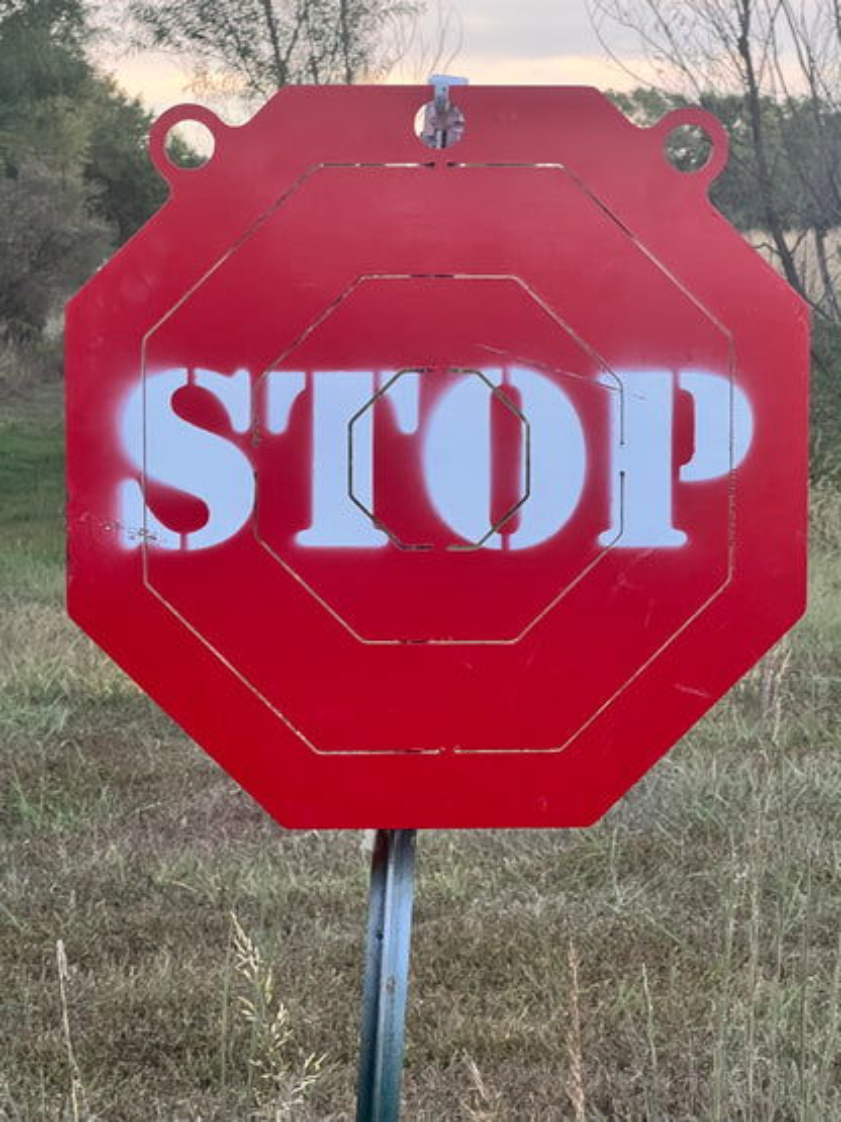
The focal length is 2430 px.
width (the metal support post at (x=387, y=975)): 0.03 metres
